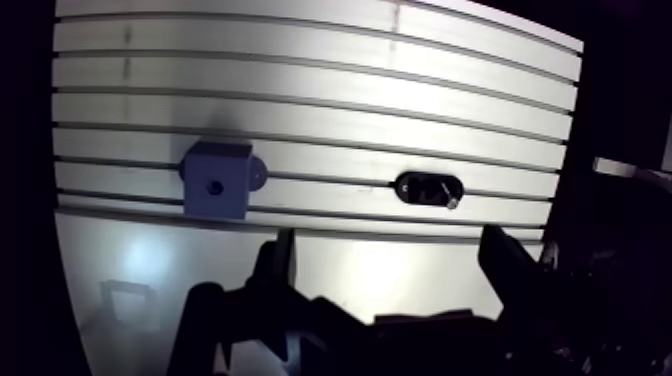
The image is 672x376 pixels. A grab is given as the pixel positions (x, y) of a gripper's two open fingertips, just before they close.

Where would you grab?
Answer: [[426, 208], [432, 170]]

